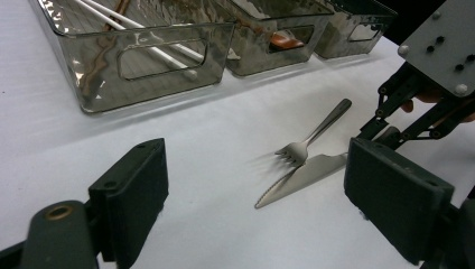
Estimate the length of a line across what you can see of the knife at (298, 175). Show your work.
Actual size ≈ 1.8 cm
Edge pixels: (295, 169), (303, 186)
Size in pixels = √((303 − 295)² + (186 − 169)²) = 19 px
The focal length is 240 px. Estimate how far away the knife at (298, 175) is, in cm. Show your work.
Depth = focal length × actual size ÷ size in pixels = 240 × 1.8 ÷ 19 = 22.7 cm
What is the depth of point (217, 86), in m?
0.29
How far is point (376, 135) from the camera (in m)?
0.28
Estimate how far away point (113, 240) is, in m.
0.07
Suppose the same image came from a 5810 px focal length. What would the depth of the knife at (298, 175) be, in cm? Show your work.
Depth = focal length × actual size ÷ size in pixels = 5810 × 1.8 ÷ 19 = 550.4 cm
